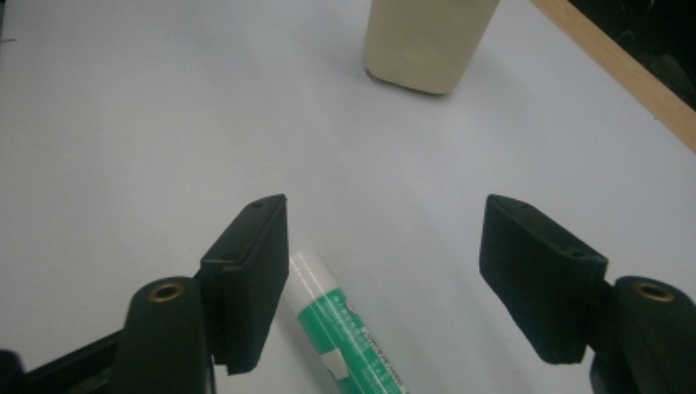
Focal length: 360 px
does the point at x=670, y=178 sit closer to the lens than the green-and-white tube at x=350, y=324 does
No
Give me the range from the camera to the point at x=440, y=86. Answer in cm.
27.9cm
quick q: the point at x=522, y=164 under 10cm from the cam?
No
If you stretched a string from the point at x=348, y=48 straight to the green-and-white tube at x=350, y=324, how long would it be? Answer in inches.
9.4in
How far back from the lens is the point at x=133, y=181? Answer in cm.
20.6cm
